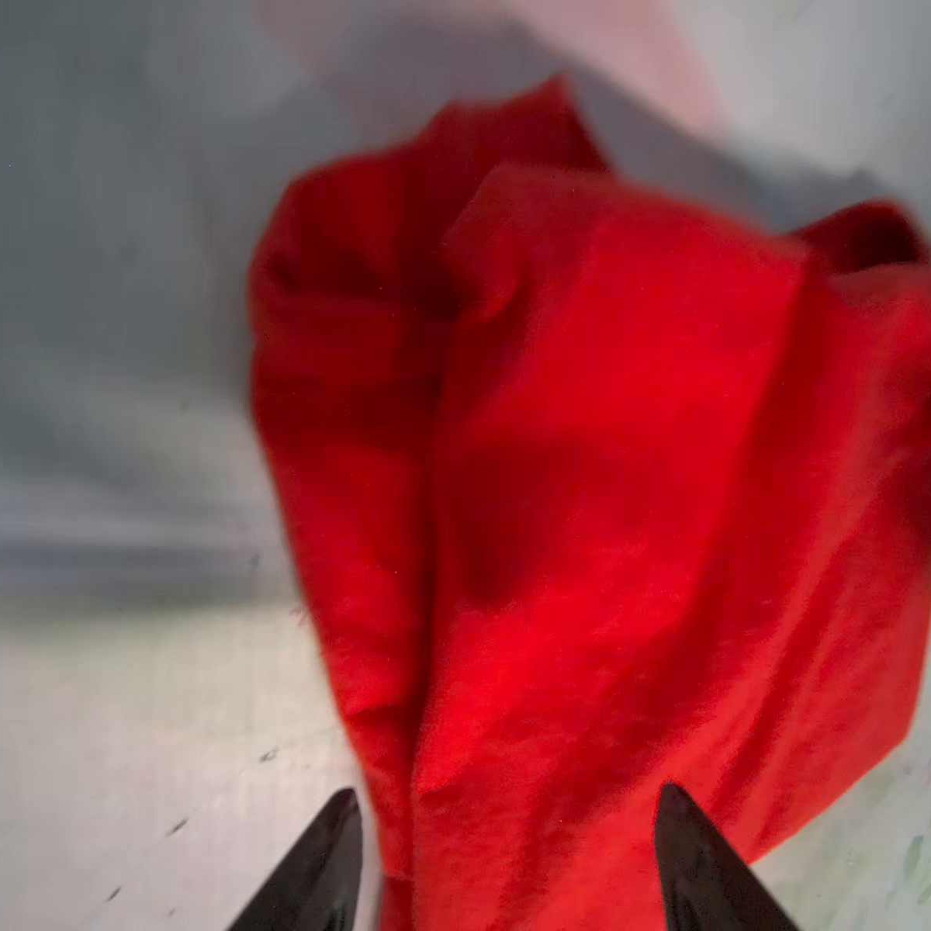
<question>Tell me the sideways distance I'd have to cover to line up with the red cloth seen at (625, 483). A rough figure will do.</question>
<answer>Best guess: 27 millimeters right.</answer>
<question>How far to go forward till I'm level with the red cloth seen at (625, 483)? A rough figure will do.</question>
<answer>Roughly 51 millimeters ahead of the tips.</answer>
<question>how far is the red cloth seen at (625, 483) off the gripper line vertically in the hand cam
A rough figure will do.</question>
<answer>Just 30 millimeters up.</answer>
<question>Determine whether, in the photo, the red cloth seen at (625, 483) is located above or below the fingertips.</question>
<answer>In the photo, the red cloth seen at (625, 483) is above the fingertips.</answer>
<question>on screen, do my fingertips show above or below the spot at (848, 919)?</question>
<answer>In the picture, the fingertips are above the spot at (848, 919).</answer>
